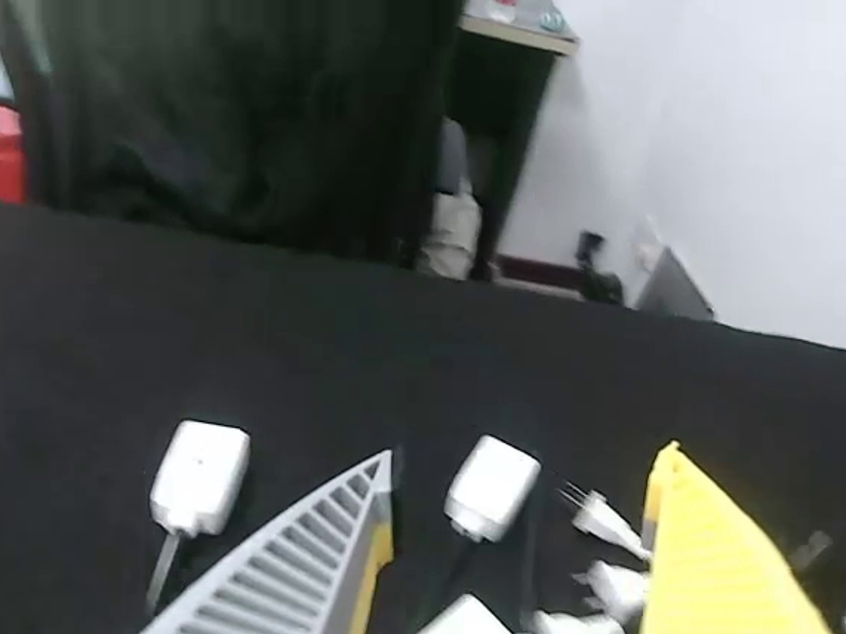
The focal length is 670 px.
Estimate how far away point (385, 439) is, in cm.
36.3
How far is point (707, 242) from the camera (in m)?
1.168
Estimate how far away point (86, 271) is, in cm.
41.3
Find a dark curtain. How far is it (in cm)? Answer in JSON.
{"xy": [248, 104], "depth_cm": 55.6}
